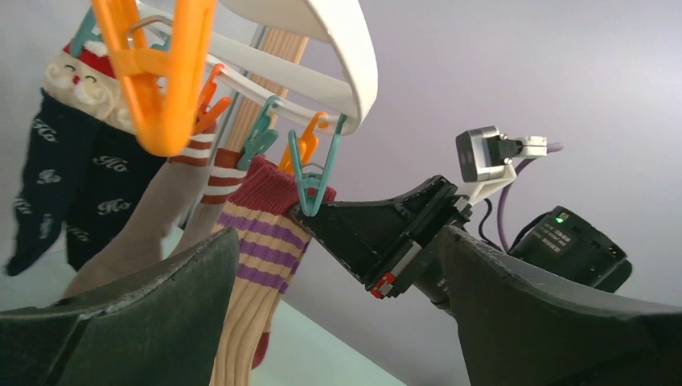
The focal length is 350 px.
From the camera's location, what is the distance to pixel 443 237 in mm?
146

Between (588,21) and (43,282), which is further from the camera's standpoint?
(588,21)

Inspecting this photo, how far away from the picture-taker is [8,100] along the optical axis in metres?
0.405

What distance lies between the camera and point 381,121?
708mm

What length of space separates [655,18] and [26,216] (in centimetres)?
92.9

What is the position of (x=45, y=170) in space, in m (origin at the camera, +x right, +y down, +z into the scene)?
(-0.308, -0.025, 0.355)

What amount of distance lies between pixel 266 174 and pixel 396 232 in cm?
10.8

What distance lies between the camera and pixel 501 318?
92mm

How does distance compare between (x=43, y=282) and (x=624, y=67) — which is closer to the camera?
(x=43, y=282)

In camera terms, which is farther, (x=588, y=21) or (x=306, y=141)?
(x=588, y=21)

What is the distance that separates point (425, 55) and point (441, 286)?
53.8cm

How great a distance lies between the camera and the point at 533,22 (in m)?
0.608

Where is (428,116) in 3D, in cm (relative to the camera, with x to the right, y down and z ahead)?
(16.9, -15.4, 68.1)

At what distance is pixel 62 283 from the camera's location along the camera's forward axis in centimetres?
52.3

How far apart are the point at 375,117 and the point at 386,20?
189mm

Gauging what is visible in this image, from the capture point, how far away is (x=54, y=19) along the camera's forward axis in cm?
40.3

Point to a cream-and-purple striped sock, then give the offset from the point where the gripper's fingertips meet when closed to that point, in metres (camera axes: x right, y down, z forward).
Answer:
(257, 265), offset (-0.069, 0.041, 0.136)

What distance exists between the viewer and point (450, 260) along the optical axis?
135 millimetres
